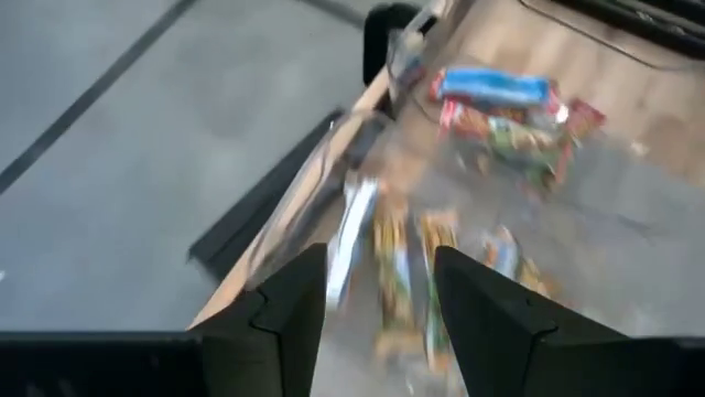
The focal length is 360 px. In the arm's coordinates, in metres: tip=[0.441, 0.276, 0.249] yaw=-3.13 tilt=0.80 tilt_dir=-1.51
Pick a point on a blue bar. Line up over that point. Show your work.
Blue bar: pixel (490, 86)
Where the gripper would land: (380, 336)
Offset right in the picture ~ 0.125 m
Offset up in the picture ~ 0.245 m
Picture right, in the arm's axes = (cos(yaw), sin(yaw)) = (cos(-3.13), sin(-3.13)) = (-1.000, -0.012)
Picture up, in the arm's axes = (-sin(yaw), cos(yaw)) = (0.012, -1.000)
Move = offset right * picture right + offset up * picture up = 0.125 * (-1.000, -0.012) + 0.245 * (0.012, -1.000) = (-0.122, -0.246) m
New position = tip + move = (0.441, 0.276) + (-0.122, -0.246) = (0.319, 0.030) m
Length of the move = sqrt((-0.122)**2 + (-0.246)**2) = 0.275 m
Lined up before the move (within 0.02 m)? 0.275 >= 0.02, so no
